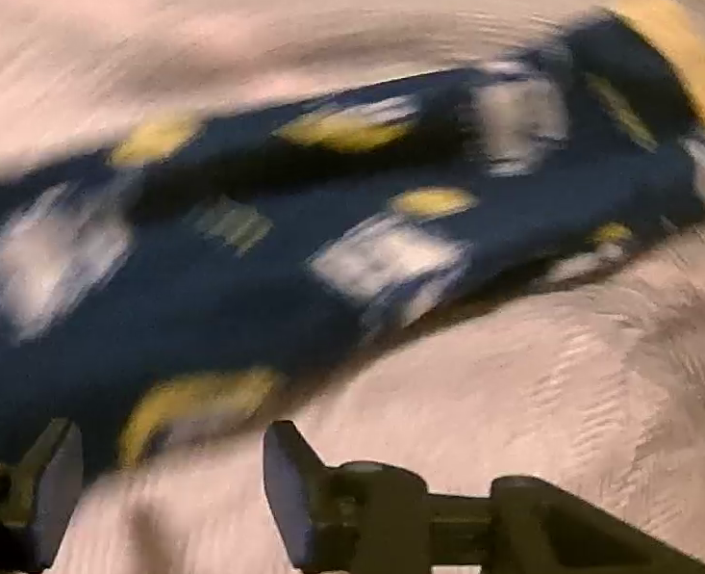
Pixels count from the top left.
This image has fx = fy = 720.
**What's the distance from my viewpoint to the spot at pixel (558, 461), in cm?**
24.4cm.

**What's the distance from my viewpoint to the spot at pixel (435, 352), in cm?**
24.9cm.

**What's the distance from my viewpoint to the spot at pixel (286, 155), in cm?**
25.1cm.

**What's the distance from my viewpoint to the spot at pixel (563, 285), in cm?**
28.7cm.

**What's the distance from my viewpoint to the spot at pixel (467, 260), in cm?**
25.3cm.

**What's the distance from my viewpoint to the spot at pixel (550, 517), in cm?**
9.4cm.

